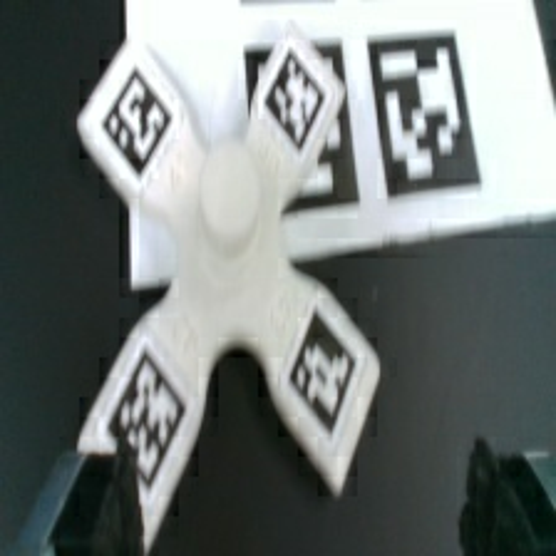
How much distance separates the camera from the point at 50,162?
approximately 0.162 m
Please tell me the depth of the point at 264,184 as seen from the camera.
approximately 0.160 m
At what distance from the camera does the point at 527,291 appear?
approximately 0.181 m
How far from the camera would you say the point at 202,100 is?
approximately 0.176 m
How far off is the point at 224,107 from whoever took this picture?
approximately 0.177 m
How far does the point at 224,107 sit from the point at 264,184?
approximately 0.033 m
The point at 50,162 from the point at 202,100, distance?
approximately 0.064 m
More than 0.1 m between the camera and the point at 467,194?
yes
